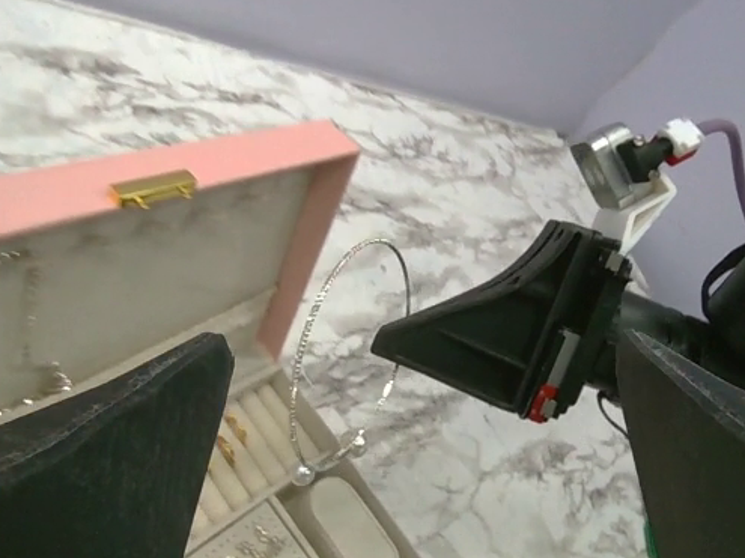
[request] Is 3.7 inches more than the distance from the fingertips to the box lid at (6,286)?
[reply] nope
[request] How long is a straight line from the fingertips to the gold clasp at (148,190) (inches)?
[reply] 5.7
